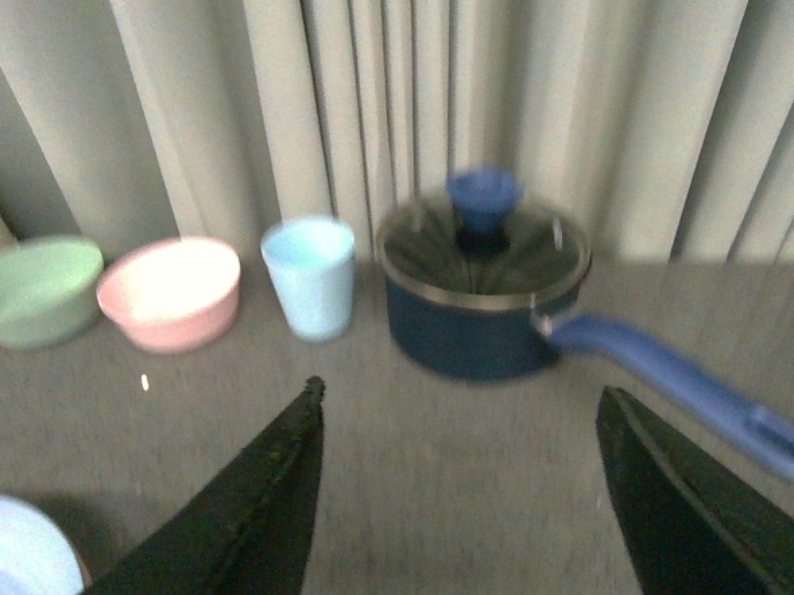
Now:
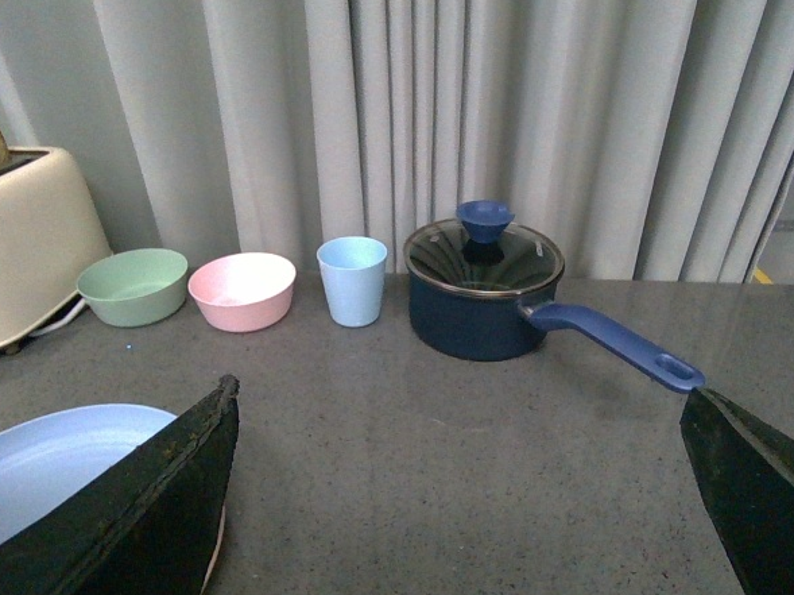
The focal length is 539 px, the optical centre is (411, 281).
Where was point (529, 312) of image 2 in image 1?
[547, 327]
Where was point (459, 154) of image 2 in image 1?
[448, 106]
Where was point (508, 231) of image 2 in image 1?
[516, 213]
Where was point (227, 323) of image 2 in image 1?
[152, 342]
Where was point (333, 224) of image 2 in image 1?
[291, 203]
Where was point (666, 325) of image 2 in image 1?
[719, 323]
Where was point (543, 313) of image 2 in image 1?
[569, 332]
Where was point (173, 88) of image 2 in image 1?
[61, 28]
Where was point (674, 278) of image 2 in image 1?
[724, 252]
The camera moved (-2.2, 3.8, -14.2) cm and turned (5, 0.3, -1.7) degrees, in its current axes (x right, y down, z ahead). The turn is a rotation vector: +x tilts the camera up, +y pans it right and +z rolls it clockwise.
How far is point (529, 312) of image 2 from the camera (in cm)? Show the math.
Match in image 1: (547, 327)
Lens distortion: small
With the camera's turn undone = (547, 327) rotated by (-5, -0.3, 1.7) degrees = (543, 379)
Disparity in y = 379 - 312 = 67 px
Pixels from centre = 379 - 281 = 98 px
Depth = (focal length · move down - pixels from centre · move ahead) / disparity = (539 · 3.8 - 98 · (-14.2)) / 67 = (2048.2 - (-1391.6)) / 67 = 3439.8 / 67 = 51.3 cm
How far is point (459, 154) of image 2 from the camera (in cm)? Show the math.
Match in image 1: (448, 106)
Lens distortion: small
With the camera's turn undone = (448, 106) rotated by (-5, -0.3, 1.7) degrees = (449, 158)
Disparity in x = 449 - 459 = -10 px
Pixels from centre = 449 - 411 = 38 px
Depth = (focal length · move right - pixels from centre · move ahead) / disparity = (539 · (-2.2) - 38 · (-14.2)) / (-10) = (-1185.8 - (-539.6)) / (-10) = -646.2 / (-10) = 64.6 cm
